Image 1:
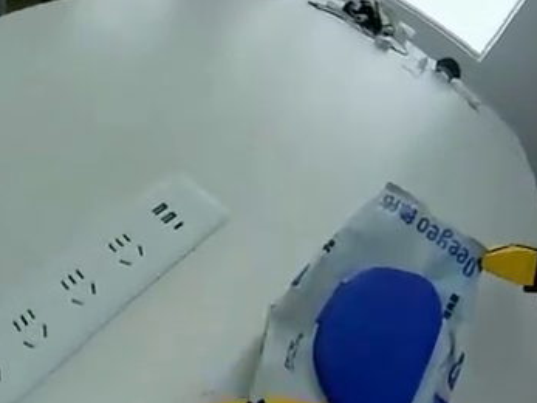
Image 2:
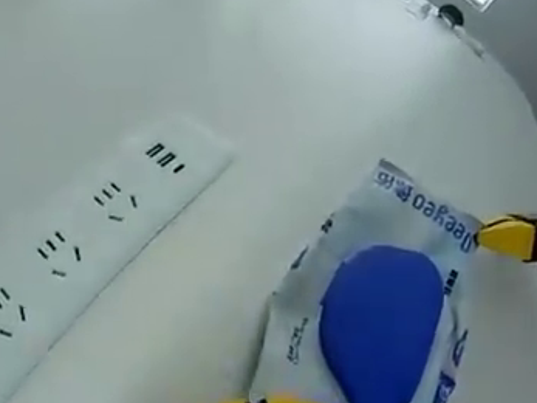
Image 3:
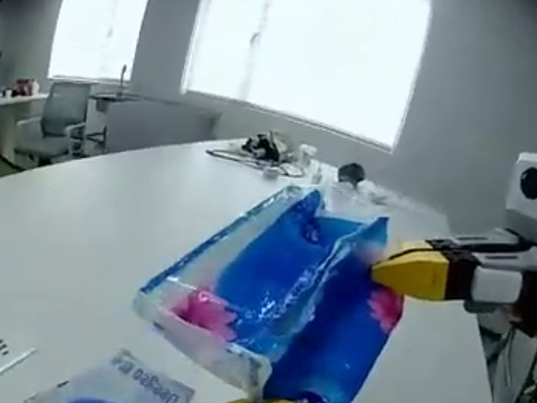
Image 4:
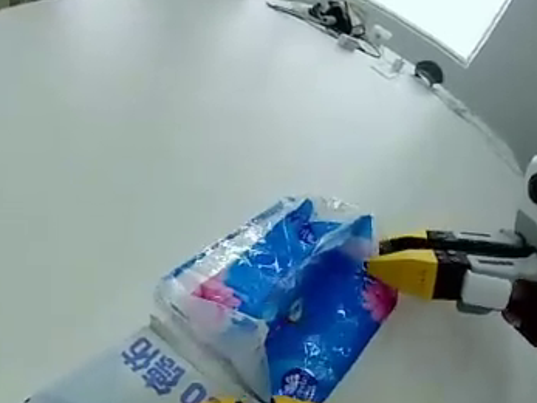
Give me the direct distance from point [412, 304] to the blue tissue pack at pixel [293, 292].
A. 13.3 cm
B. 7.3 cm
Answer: A. 13.3 cm
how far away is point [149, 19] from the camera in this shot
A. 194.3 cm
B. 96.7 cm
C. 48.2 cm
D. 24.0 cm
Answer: C. 48.2 cm
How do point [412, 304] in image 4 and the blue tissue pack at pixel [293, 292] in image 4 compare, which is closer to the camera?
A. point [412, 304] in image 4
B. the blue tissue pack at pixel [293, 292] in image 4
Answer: B. the blue tissue pack at pixel [293, 292] in image 4
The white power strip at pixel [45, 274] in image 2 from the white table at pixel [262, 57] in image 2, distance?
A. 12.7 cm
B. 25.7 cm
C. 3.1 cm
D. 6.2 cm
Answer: B. 25.7 cm
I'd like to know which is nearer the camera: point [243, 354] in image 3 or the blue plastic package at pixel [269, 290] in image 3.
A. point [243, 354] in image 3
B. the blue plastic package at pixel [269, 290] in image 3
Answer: A. point [243, 354] in image 3
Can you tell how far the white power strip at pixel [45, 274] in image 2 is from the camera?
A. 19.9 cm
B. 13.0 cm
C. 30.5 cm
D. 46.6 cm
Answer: B. 13.0 cm
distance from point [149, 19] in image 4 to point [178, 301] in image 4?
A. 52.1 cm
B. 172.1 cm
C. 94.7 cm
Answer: A. 52.1 cm
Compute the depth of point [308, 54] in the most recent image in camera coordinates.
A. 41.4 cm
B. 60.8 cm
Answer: B. 60.8 cm
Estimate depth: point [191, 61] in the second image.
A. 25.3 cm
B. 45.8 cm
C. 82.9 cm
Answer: A. 25.3 cm
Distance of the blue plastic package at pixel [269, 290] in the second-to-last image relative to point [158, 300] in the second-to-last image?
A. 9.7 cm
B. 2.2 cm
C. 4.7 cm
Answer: C. 4.7 cm
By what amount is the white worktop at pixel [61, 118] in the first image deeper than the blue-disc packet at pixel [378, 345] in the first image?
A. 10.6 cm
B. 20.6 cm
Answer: A. 10.6 cm
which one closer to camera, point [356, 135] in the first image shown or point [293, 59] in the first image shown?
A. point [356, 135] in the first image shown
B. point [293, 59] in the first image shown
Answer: A. point [356, 135] in the first image shown
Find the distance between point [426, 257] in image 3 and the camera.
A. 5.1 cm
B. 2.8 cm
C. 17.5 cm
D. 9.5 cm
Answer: C. 17.5 cm
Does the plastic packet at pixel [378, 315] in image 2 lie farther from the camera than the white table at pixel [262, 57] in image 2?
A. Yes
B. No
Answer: B. No
